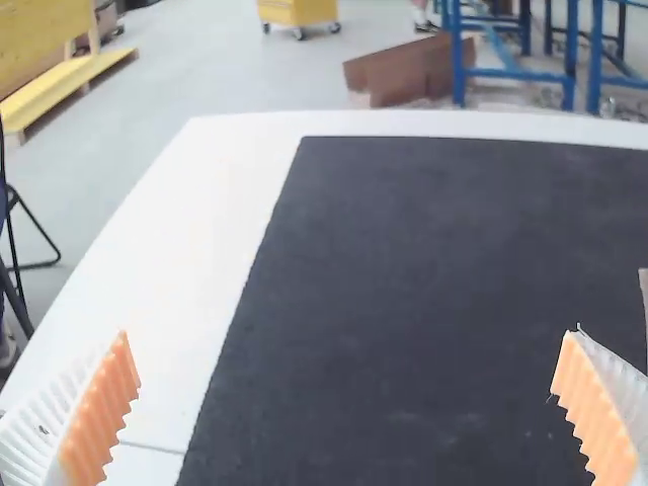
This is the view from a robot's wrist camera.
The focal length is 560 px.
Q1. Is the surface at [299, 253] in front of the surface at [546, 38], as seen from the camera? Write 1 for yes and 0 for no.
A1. 1

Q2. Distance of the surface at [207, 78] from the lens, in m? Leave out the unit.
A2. 3.82

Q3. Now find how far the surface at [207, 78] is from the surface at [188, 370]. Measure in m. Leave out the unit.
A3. 3.70

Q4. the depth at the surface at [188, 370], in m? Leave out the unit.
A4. 0.52

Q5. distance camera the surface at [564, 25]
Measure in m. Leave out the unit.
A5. 4.16

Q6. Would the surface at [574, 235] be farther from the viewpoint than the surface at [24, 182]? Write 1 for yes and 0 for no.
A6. 0

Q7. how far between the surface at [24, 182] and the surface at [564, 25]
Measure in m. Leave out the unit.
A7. 4.35

